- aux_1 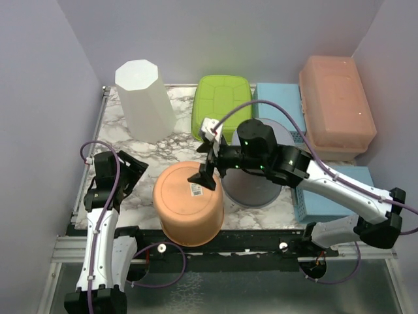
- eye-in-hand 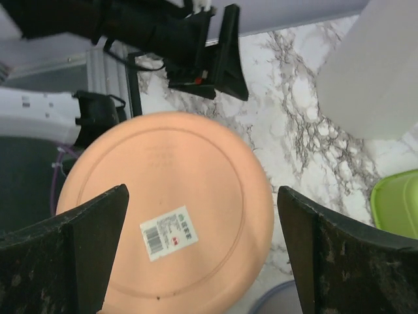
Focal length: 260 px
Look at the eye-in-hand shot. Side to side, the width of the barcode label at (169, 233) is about 0.041 meters.
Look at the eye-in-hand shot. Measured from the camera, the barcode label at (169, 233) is 0.216 meters away.
